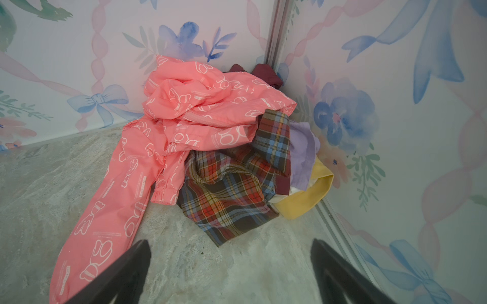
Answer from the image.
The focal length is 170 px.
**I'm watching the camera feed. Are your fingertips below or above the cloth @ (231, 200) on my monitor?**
Below

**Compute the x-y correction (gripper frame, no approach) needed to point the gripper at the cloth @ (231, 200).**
0.5 cm to the right; 12.0 cm down

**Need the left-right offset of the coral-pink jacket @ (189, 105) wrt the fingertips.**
8.4 cm to the left

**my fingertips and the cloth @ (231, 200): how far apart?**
About 20.9 cm

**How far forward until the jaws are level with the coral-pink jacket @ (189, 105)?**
About 31.3 cm

